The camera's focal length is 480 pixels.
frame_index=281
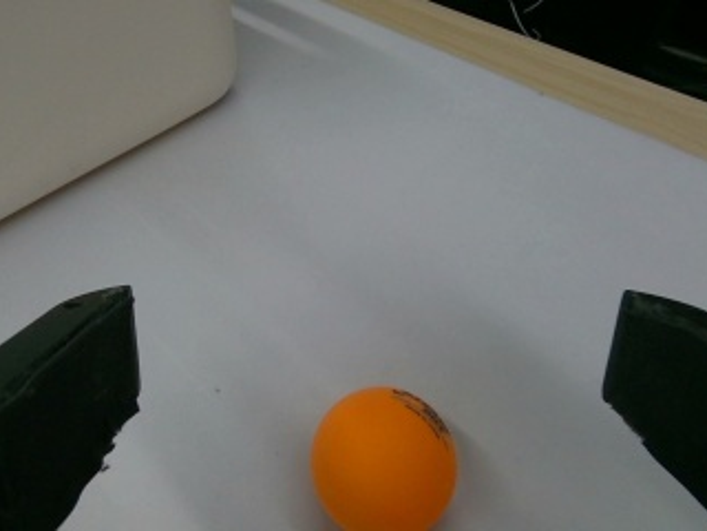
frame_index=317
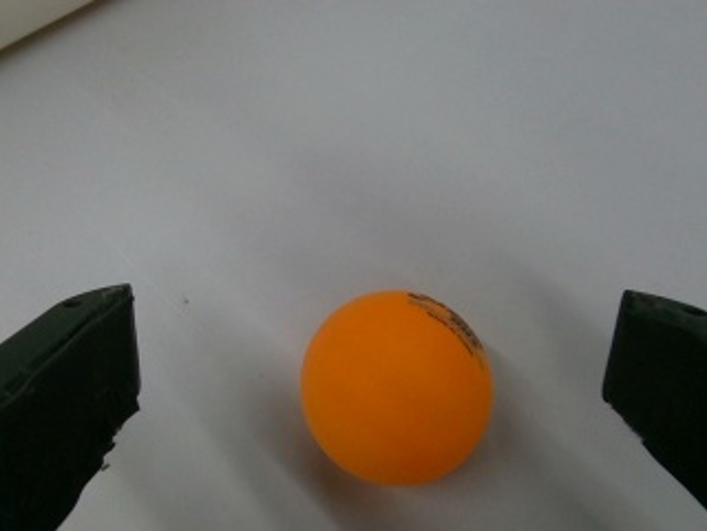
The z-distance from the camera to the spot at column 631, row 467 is 12 centimetres.
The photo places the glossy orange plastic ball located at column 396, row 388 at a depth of 9 centimetres.
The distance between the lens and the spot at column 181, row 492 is 11 centimetres.
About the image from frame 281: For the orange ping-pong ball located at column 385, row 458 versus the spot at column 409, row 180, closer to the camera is the orange ping-pong ball located at column 385, row 458.
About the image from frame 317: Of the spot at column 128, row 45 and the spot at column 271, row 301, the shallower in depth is the spot at column 271, row 301.
